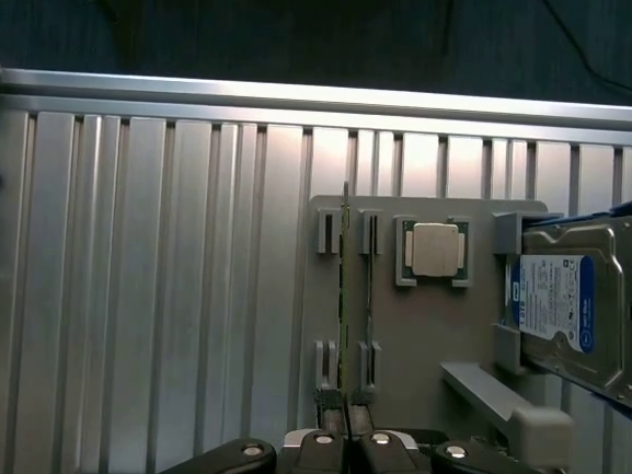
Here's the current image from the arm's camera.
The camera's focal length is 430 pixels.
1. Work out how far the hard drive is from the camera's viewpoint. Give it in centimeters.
26.8cm
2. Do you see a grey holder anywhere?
yes
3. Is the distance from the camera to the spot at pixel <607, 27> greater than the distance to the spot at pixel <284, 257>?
yes
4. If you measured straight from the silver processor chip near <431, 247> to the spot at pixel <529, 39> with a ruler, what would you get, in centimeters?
122.2cm
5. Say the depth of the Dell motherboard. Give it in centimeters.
I can't find the Dell motherboard in this picture.
